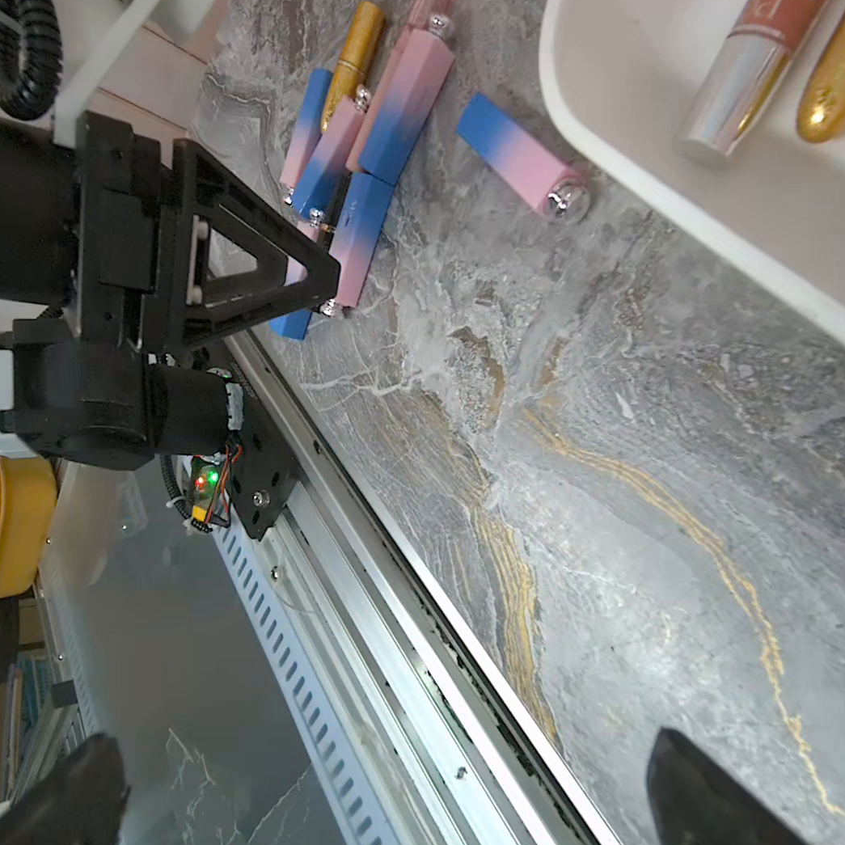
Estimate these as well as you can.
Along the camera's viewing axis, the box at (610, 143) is 16.5 cm out.
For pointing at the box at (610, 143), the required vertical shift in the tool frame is up.
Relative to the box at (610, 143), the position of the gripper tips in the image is lower.
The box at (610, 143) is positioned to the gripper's right.
